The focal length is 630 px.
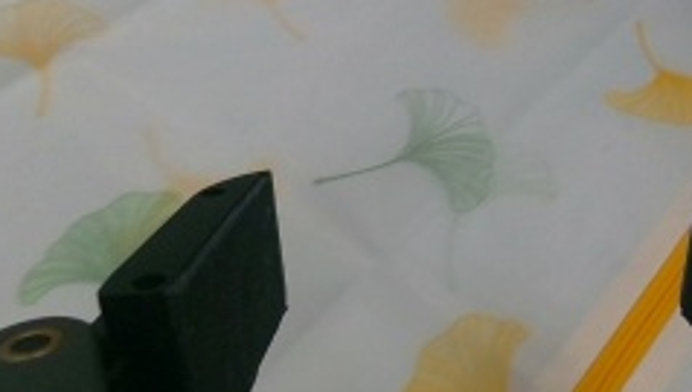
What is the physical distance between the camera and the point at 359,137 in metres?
0.220

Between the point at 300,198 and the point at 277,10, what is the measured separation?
104mm

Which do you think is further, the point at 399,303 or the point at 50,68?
the point at 50,68

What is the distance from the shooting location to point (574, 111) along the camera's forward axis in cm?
21.5

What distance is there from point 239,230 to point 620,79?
0.595 feet

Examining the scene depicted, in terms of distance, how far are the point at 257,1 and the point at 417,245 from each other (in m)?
0.144

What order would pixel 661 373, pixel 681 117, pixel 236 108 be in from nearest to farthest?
pixel 661 373 < pixel 681 117 < pixel 236 108

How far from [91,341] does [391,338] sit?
10.9 centimetres

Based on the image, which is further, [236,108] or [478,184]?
[236,108]

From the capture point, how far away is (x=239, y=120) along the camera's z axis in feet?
0.769

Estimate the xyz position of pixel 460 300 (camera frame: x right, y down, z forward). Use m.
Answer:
(0.033, 0.030, 0.176)

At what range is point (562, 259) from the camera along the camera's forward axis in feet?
0.589

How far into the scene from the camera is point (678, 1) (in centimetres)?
24.7

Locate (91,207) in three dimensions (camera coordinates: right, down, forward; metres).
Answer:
(-0.081, 0.004, 0.217)

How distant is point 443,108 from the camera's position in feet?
0.734

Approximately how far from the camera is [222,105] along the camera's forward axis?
240 mm

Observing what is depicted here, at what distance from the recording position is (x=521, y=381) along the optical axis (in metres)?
0.159

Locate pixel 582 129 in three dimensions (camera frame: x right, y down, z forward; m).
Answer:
(0.082, -0.023, 0.210)

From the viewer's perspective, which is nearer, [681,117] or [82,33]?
[681,117]

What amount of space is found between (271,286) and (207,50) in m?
0.180

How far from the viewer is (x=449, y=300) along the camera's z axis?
0.579 ft

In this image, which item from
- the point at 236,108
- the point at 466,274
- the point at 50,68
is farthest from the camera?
the point at 50,68
